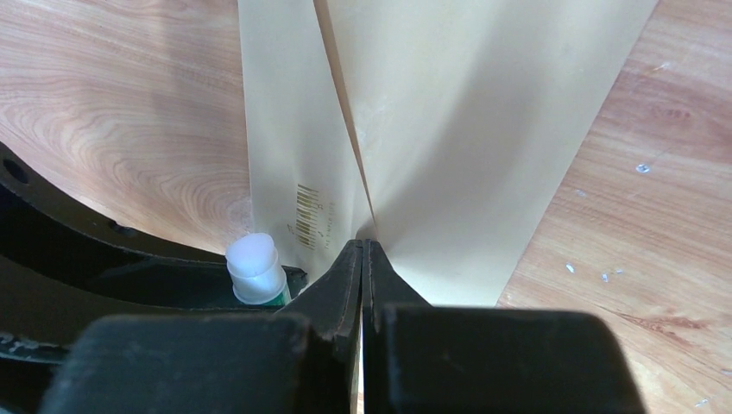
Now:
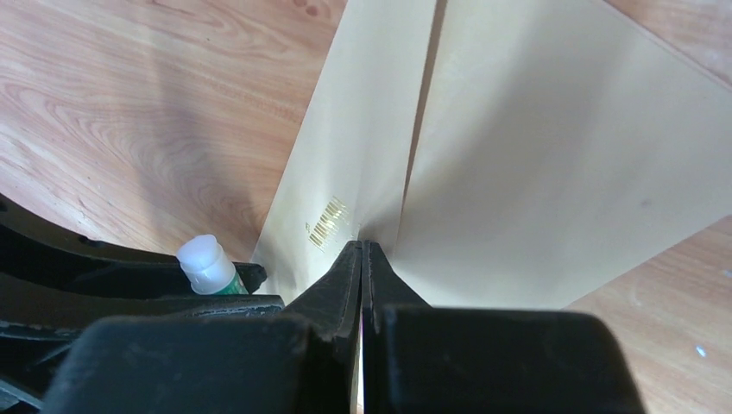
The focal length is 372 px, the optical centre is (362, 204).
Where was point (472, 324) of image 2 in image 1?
on the gripper
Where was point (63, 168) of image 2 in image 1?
out of view
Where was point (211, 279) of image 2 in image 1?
moved
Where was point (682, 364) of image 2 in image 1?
[558, 282]
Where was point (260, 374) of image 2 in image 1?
on the gripper
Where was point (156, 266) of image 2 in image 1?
moved
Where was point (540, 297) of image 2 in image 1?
[441, 236]
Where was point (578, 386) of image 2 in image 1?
on the gripper
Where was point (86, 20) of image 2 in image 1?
out of view
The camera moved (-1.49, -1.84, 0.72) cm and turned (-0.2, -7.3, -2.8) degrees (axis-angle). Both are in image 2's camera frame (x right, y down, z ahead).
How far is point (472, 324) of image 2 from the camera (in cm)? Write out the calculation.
In image 1: it moves with the camera, so can't triangulate
Estimated depth ≈ 3.4 cm
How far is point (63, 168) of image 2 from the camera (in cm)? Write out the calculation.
In image 1: out of view, so can't triangulate
Estimated depth ≈ 26.5 cm
